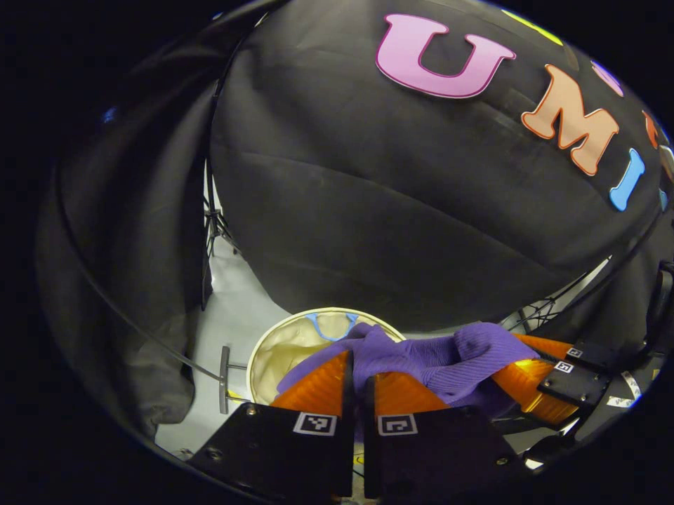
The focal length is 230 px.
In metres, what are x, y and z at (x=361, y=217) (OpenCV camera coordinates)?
(0.059, -0.098, 0.536)

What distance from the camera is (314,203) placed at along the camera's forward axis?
0.532m

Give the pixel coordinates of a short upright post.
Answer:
[224, 372]

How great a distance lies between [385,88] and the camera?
338 millimetres

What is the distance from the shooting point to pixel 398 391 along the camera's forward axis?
0.095 m

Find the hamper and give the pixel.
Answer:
(288, 344)

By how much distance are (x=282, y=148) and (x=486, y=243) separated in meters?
0.584

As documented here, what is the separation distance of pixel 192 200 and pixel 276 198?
25.2 centimetres

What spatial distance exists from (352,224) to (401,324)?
513 mm

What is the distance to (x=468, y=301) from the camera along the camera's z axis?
2.132ft

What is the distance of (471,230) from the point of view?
0.497m

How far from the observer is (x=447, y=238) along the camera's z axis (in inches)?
20.80

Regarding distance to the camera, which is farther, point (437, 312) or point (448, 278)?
point (437, 312)

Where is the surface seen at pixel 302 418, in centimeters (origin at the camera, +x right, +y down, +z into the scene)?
(-1.7, 7.6, 6.7)

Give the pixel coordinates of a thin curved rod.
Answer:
(146,337)

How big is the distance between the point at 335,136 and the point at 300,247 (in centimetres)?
35.4

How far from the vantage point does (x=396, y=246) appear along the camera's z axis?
22.60 inches

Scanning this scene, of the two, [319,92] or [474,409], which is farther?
[319,92]

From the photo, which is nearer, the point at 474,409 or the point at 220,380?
the point at 474,409

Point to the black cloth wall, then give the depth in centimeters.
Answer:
[406,211], 50.5 centimeters

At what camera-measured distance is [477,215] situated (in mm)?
468

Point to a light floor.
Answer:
[230,315]
